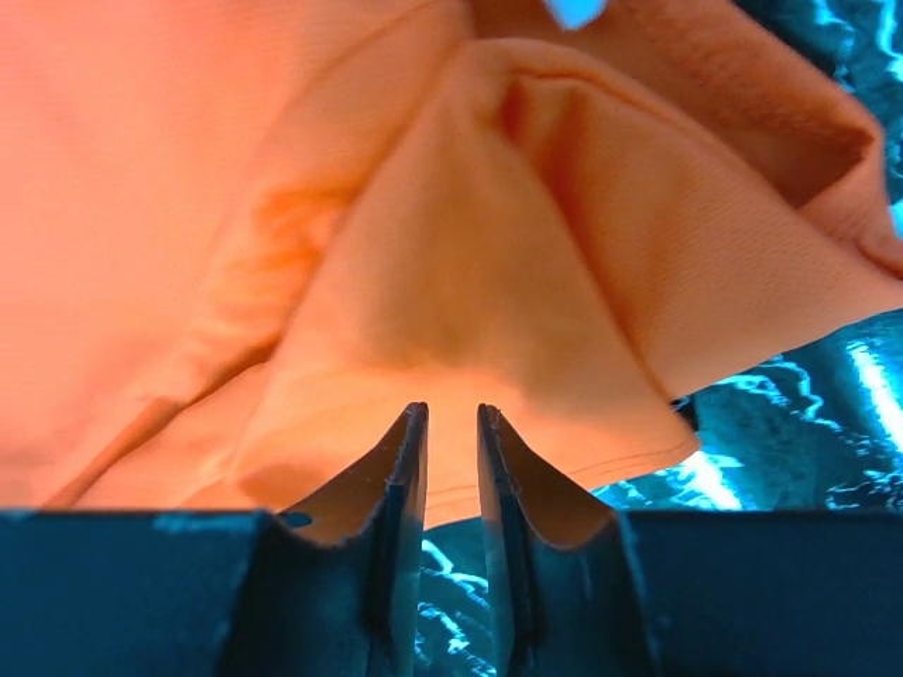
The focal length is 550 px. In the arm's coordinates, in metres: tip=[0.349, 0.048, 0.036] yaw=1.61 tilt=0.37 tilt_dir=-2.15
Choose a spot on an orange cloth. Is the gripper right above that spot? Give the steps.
Orange cloth: at (292, 219)
Going straight down, the gripper lands at: (471, 370)
Offset right in the image ≈ -0.051 m
Offset up in the image ≈ 0.042 m
Image right, in the arm's axes = (cos(yaw), sin(yaw)) = (cos(1.61), sin(1.61)) = (-0.039, 0.999)
Image up, in the arm's axes = (-sin(yaw), cos(yaw)) = (-0.999, -0.039)
Move = offset right × image right + offset up × image up = -0.051 × (-0.039, 0.999) + 0.042 × (-0.999, -0.039) = (-0.040, -0.053) m
Target = tip + move = (0.349, 0.048) + (-0.040, -0.053) = (0.309, -0.005) m
Length of the move = √((-0.040)² + (-0.053)²) = 0.066 m
Lined up (within 0.02 m)? 0.066 ≥ 0.02, so no
